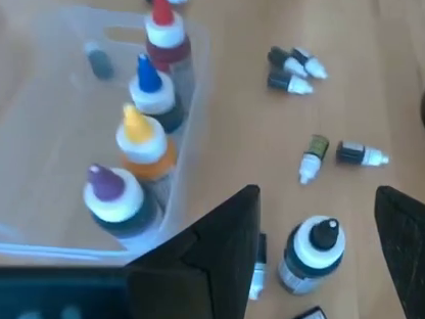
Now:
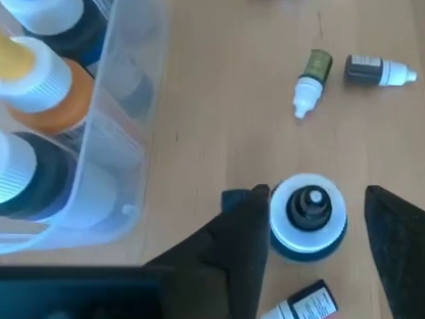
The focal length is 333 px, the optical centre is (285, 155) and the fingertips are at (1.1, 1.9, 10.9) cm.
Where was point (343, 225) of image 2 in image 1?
[342, 252]
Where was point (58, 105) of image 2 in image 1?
[157, 161]
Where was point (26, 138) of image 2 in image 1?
[137, 180]
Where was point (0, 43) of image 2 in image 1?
[142, 121]
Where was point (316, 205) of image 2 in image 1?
[332, 229]
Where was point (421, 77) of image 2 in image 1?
[392, 160]
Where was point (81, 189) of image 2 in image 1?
[165, 219]
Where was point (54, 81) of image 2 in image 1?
[161, 145]
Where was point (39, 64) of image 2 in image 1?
[156, 134]
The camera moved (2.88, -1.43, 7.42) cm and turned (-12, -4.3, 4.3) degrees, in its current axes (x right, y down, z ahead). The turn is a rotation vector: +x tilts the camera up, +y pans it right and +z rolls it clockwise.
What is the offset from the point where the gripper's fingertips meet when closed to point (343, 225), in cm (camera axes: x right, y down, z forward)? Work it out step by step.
Match in image 1: (342, 252)
Lens distortion: small
Without the rotation = (342, 252) rotated by (12, 4.3, -4.3) degrees = (370, 175)
Shift in y = 175 - 225 = -50 px
Pixels from centre = 175 - 155 = 20 px
Depth = (focal length · move down - pixels from centre · move ahead) / shift = (333 · (-1.43) - 20 · 7.42) / (-50) = (-476.19 - 148.4) / (-50) = -624.59 / (-50) = 12.5 cm
Right of the camera = (x - centre x) · depth / focal length = (343 - 285) · 12.5 / 333 = 2.2 cm
Down from the camera = (y - centre y) · depth / focal length = (225 - 155) · 12.5 / 333 = 2.6 cm
From the fingertips = (right, down, depth) - fingertips = (2.2, 2.6, 12.5) - (1.1, 1.9, 10.9) = (1.1, 0.7, 1.6) cm
Between the fingers? maybe
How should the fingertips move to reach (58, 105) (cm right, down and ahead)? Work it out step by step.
Match in image 1: (157, 161)
Lens distortion: small
Without the rotation = (157, 161) rotated by (12, 4.3, -4.3) degrees = (181, 100)
Shift in x = 181 - 58 = 123 px
Pixels from centre = 181 - 285 = -104 px
Depth = (focal length · move right - pixels from centre · move ahead) / shift = (333 · 2.88 - (-104) · 7.42) / 123 = (959.04 - (-771.68)) / 123 = 1730.72 / 123 = 14.1 cm
Right of the camera = (x - centre x) · depth / focal length = (58 - 285) · 14.1 / 333 = -9.6 cm
Down from the camera = (y - centre y) · depth / focal length = (105 - 155) · 14.1 / 333 = -2.1 cm
From the fingertips = (right, down, depth) - fingertips = (-9.6, -2.1, 14.1) - (1.1, 1.9, 10.9) = (-10.7, -4.0, 3.2) cm
Between the fingers? no
